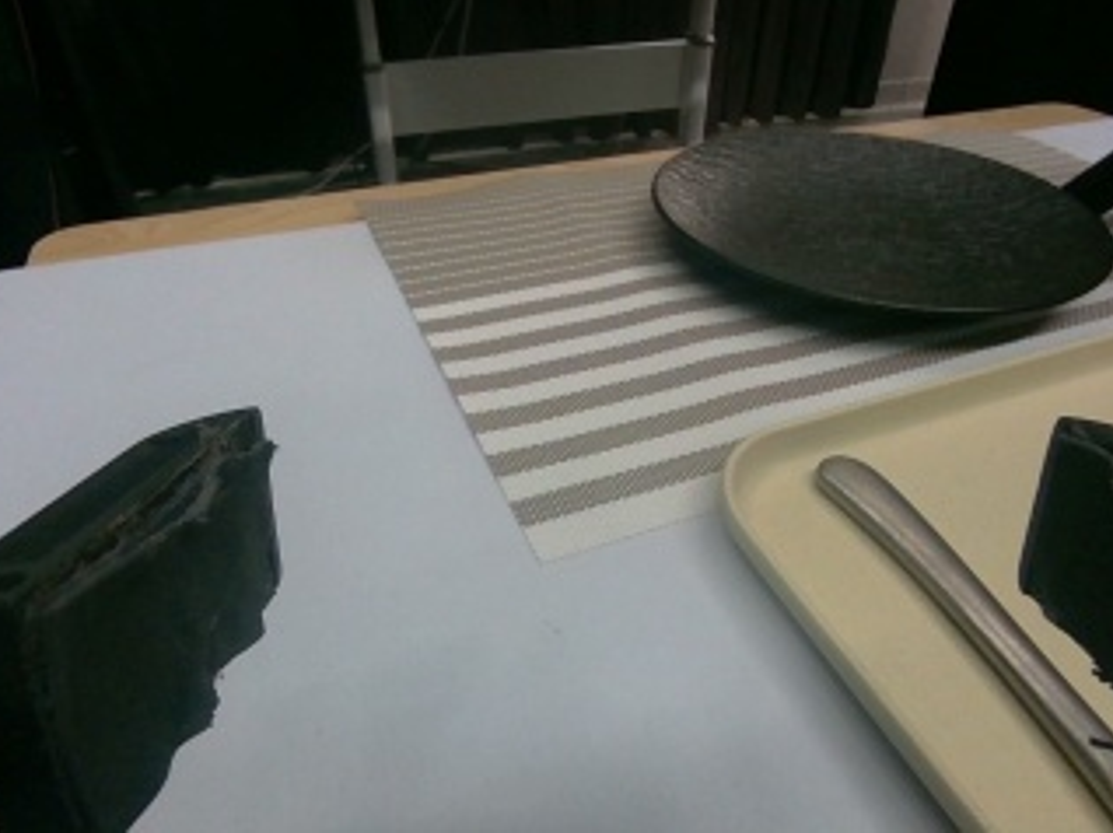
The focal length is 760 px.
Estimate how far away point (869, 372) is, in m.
0.288
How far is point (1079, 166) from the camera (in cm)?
47.7
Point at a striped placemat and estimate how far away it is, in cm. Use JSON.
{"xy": [621, 358], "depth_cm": 29.3}
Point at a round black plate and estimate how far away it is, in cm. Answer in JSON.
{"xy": [880, 222], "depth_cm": 38.0}
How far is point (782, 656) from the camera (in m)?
0.189
